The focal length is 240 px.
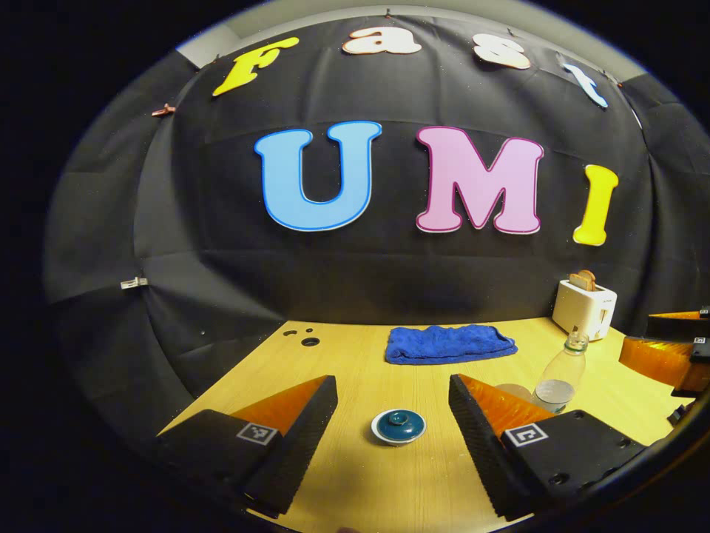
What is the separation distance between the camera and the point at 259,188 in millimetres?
600

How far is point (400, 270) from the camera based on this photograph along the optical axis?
643mm

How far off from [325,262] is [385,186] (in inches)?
11.16

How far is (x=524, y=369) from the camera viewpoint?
40.0 centimetres

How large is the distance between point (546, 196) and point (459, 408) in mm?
678

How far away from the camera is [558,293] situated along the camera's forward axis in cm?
56.3

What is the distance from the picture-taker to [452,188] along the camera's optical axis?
53.2 cm

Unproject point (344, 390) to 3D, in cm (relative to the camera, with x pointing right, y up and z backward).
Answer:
(-3.3, -29.7, -44.9)

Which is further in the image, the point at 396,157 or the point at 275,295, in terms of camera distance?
the point at 275,295

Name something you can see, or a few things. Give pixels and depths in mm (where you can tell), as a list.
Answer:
- wooden table [359, 370]: 528 mm
- round pale coaster [512, 391]
- water bottle [560, 374]

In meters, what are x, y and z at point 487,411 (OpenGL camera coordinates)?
(0.060, -0.081, -0.082)

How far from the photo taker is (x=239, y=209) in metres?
0.633

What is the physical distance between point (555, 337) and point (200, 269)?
3.813ft

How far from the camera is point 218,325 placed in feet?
2.457

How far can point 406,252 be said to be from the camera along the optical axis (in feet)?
2.034

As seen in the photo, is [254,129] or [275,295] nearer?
[254,129]

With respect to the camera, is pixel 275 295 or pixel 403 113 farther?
pixel 275 295

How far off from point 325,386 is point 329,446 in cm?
28.2
